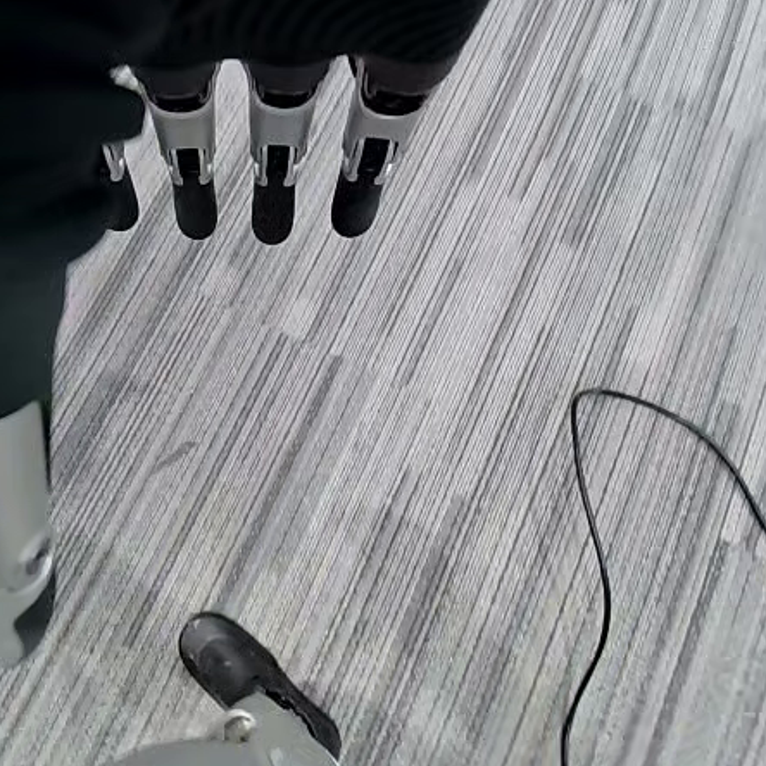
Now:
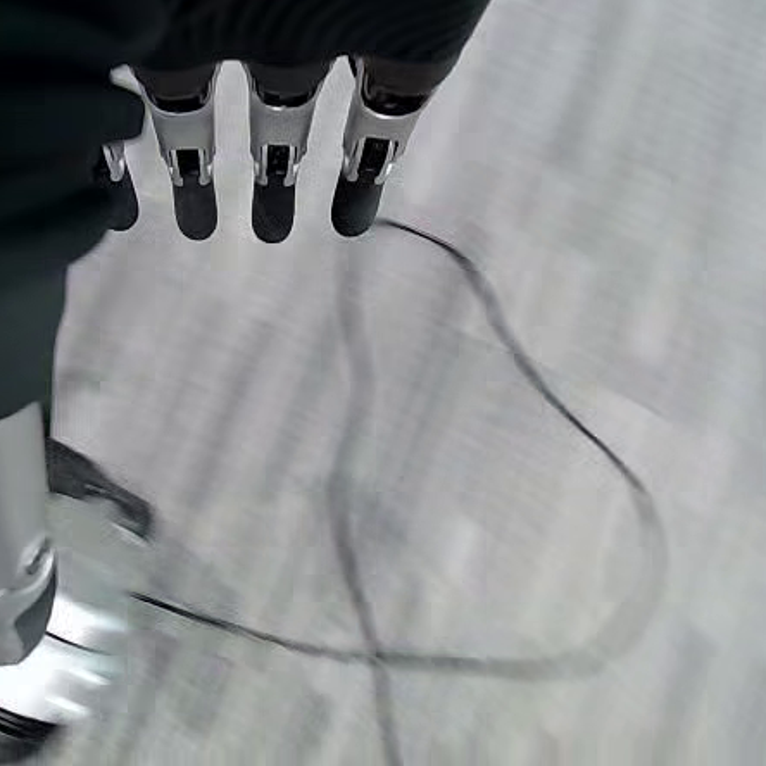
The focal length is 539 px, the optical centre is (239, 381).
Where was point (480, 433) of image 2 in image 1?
[726, 663]
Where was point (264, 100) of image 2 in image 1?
on the gripper
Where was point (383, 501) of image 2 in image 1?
[603, 739]
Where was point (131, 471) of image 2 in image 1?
[299, 663]
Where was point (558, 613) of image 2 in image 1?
out of view
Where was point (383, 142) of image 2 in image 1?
on the gripper
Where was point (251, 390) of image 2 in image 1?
[438, 580]
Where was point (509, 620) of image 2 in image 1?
out of view
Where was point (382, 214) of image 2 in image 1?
[595, 382]
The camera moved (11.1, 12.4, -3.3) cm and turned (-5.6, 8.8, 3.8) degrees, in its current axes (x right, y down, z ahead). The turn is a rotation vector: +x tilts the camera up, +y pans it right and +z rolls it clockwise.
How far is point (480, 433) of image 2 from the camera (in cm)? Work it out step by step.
In image 1: (726, 663)
Lens distortion: small
Without the rotation = (726, 663) rotated by (5.6, -8.8, -3.8) degrees = (591, 547)
Shift in y = 547 − 433 = 114 px
Pixels from centre = 547 − 381 = 166 px
Depth = (focal length × move down − pixels from centre × move ahead) ÷ shift = (539 × 12.4 − 166 × (-3.3)) ÷ 114 = (6683.6 − (-547.8)) ÷ 114 = 7231.4 ÷ 114 = 63.4 cm
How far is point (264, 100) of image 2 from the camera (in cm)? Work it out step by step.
In image 1: it moves with the camera, so can't triangulate
Depth ≈ 15.6 cm
